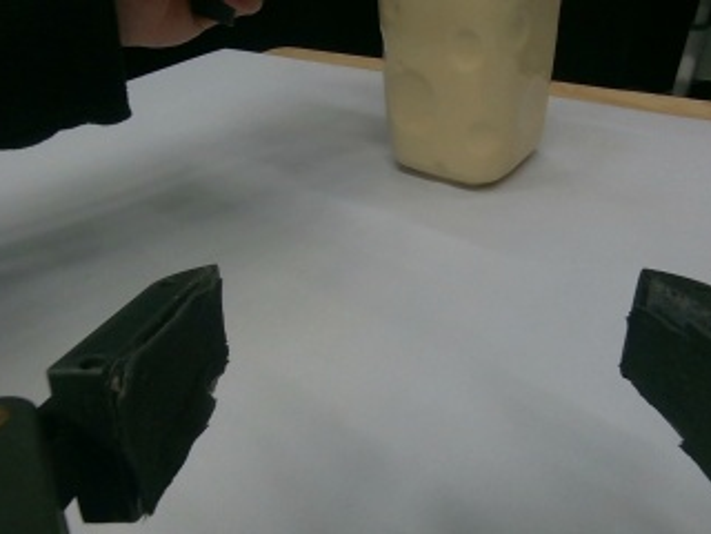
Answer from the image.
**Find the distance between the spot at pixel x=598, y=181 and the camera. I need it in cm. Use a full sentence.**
Seen from the camera, the spot at pixel x=598, y=181 lies at a depth of 28.6 cm.

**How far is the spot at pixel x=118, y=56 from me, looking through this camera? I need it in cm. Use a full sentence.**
Along the camera's viewing axis, the spot at pixel x=118, y=56 is 23.1 cm out.

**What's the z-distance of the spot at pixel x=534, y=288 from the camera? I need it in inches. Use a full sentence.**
Measured from the camera, the spot at pixel x=534, y=288 is 8.6 in away.

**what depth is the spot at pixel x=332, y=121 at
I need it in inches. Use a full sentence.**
The spot at pixel x=332, y=121 has a depth from the camera of 16.0 in.

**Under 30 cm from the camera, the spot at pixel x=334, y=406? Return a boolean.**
True

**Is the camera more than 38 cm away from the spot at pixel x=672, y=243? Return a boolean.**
False

